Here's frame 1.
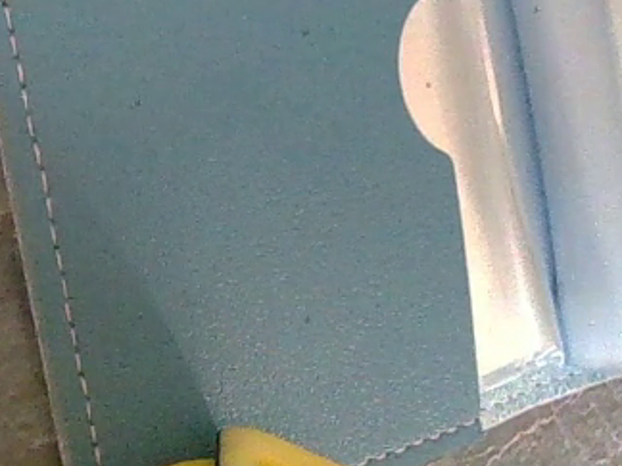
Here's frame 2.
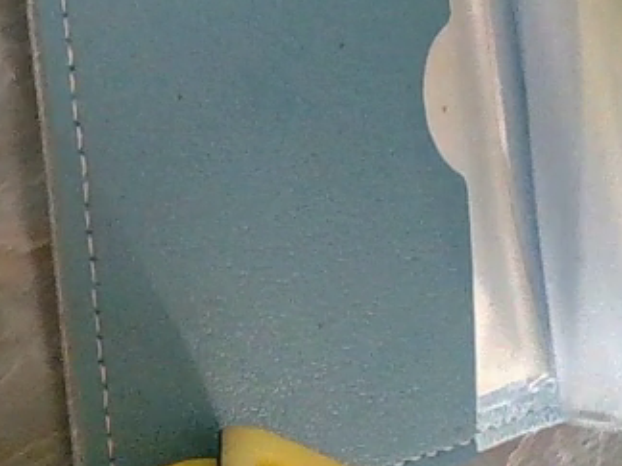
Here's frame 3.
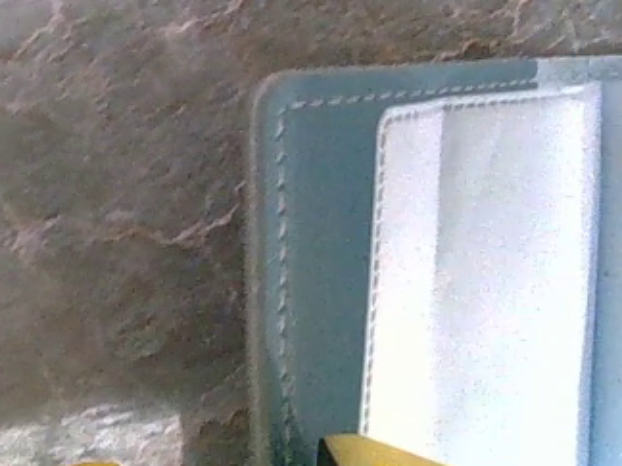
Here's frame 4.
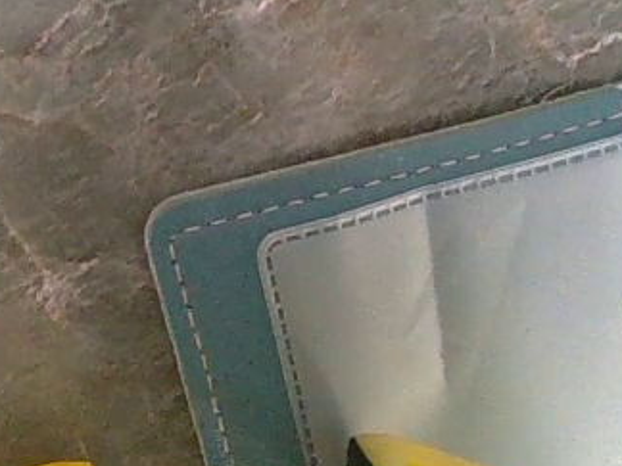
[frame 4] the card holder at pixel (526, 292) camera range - 4.0 inches
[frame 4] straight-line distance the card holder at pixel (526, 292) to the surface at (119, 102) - 2.2 inches
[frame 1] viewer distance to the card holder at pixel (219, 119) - 3.6 inches
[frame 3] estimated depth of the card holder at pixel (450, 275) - 5.1 inches
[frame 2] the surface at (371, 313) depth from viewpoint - 4.2 inches
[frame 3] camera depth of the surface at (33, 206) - 4.3 inches
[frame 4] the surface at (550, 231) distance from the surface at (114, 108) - 2.2 inches
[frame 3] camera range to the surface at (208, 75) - 4.5 inches
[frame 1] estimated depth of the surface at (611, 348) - 4.8 inches
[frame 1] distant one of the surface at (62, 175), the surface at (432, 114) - the surface at (432, 114)
